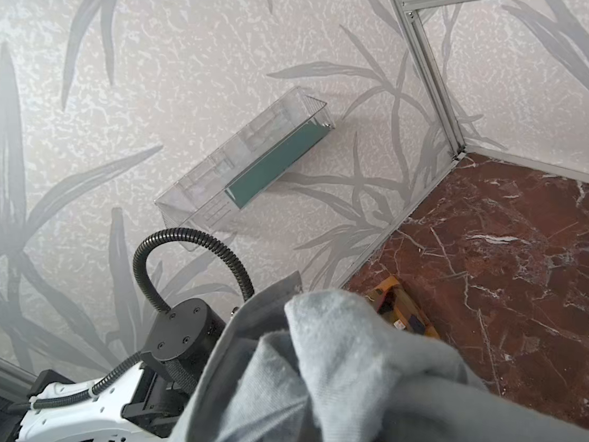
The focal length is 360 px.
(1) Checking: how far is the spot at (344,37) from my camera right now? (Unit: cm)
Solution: 74.0
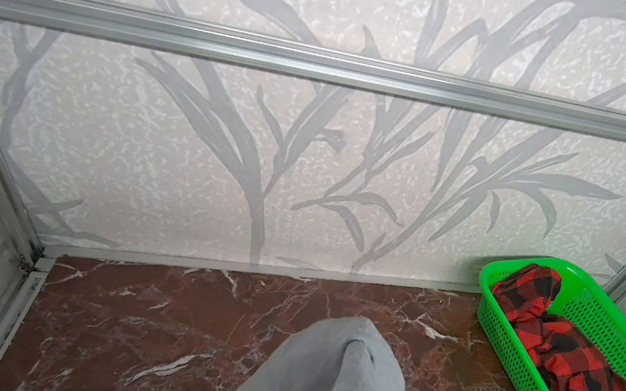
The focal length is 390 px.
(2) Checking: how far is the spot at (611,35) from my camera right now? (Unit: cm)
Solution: 53.1
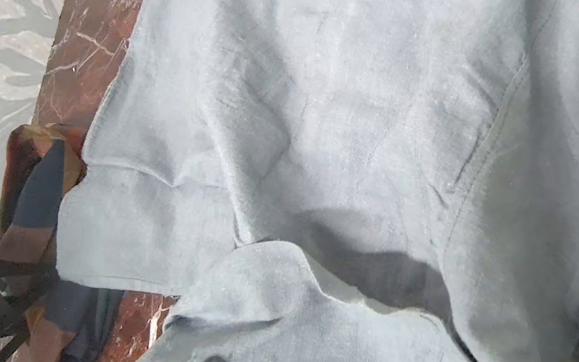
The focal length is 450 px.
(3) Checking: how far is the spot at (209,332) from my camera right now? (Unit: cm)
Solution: 31.2
